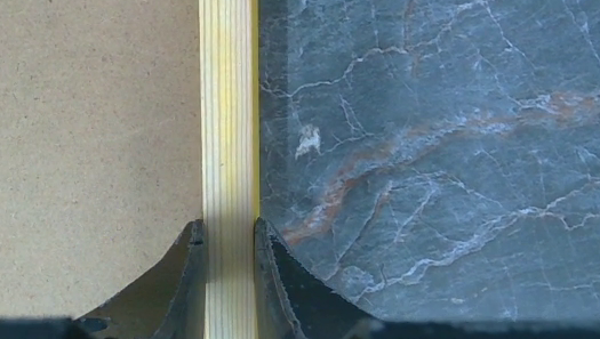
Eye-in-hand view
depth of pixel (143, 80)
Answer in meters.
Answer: 0.157
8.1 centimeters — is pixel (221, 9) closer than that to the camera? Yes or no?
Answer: no
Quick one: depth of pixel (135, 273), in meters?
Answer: 0.163
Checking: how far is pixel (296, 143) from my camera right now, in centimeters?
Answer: 15.9
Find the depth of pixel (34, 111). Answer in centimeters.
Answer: 15.7
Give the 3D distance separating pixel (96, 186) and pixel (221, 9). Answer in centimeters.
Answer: 7.2
